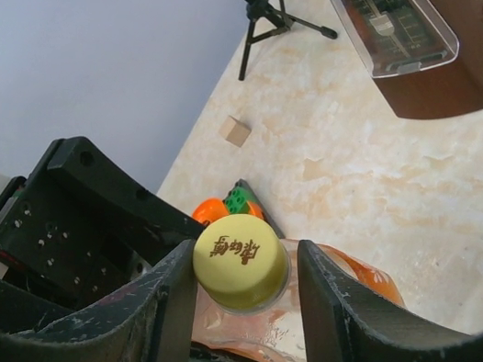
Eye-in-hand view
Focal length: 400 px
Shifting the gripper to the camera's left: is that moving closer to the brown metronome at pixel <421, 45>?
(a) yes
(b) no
(b) no
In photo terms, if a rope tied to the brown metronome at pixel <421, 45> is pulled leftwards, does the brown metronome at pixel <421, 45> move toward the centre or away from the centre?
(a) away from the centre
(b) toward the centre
(b) toward the centre
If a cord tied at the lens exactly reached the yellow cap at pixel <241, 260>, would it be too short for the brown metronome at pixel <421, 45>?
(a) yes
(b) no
(a) yes
